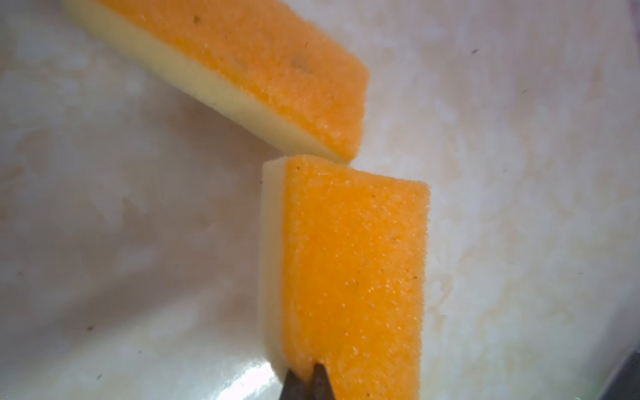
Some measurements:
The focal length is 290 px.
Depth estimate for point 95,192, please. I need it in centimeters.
12.5cm
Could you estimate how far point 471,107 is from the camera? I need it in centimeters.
24.8cm
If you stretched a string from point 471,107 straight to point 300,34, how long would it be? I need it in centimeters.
17.3cm
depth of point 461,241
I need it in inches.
9.2in
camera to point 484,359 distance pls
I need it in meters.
0.238m
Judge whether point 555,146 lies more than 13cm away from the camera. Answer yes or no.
yes
